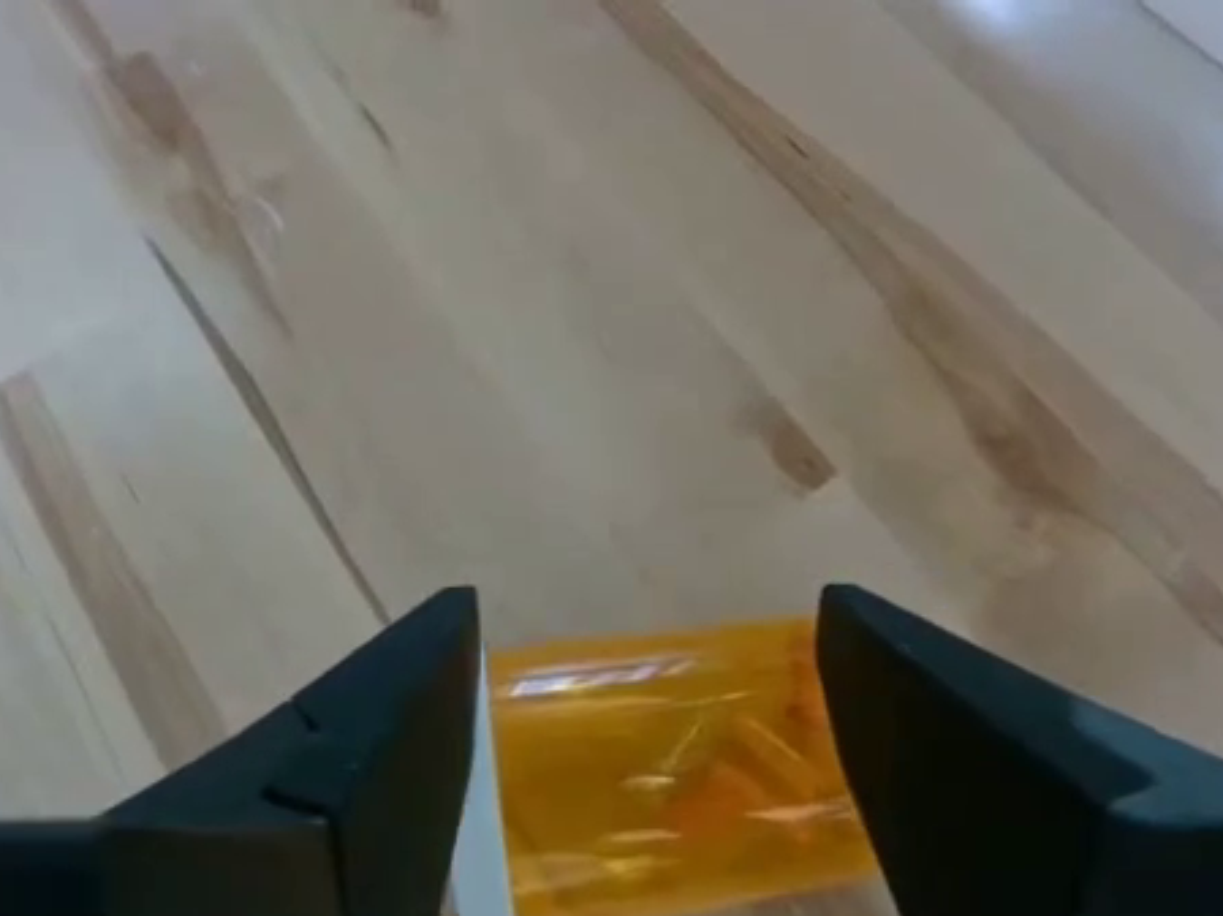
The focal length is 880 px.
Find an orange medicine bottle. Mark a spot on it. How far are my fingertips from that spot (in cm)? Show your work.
Where the fingertips would meet: at (670, 631), depth ≈ 10.9 cm
Orange medicine bottle: at (656, 778), depth ≈ 14.5 cm
Forward = object depth − fingertip depth = 14.5 − 10.9 = 3.6 cm
Right of the fingertips ≈ 0.1 cm
Down from the fingertips ≈ 3.1 cm
Total distance = √(forward² + right² + down²) = √(3.6² + 0.1² + 3.1²) = 4.8 cm
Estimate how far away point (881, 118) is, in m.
0.20
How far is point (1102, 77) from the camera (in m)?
0.21
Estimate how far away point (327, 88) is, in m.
0.20
